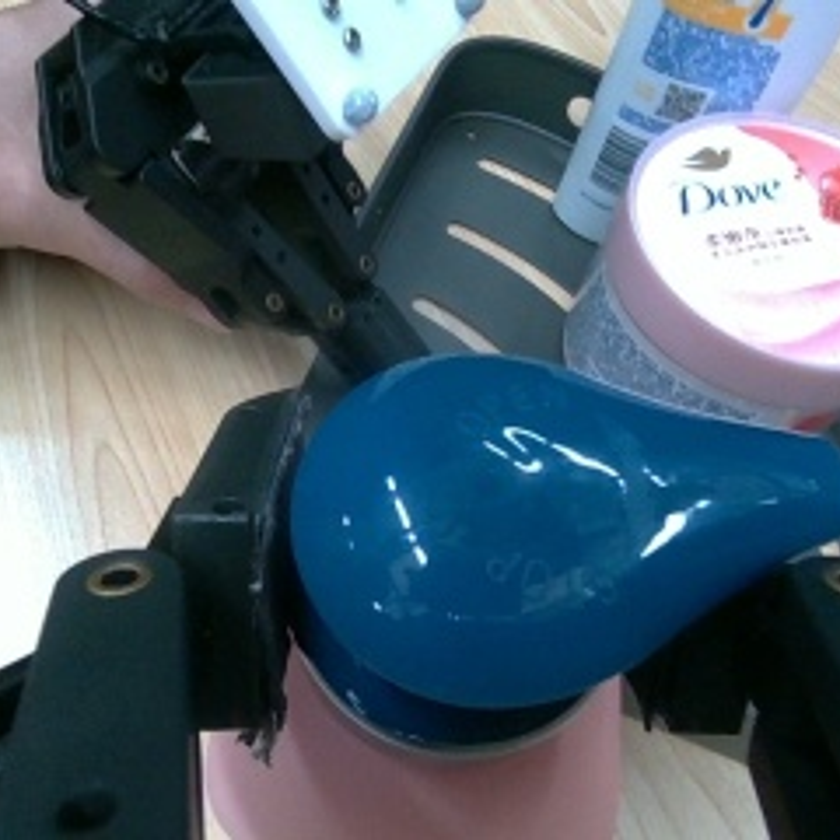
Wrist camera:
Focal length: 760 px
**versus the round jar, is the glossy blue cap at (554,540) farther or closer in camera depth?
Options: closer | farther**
closer

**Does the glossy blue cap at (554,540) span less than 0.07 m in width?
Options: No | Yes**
Yes

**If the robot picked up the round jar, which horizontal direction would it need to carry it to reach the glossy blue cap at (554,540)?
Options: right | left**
left

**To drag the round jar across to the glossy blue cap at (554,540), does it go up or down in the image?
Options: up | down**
down

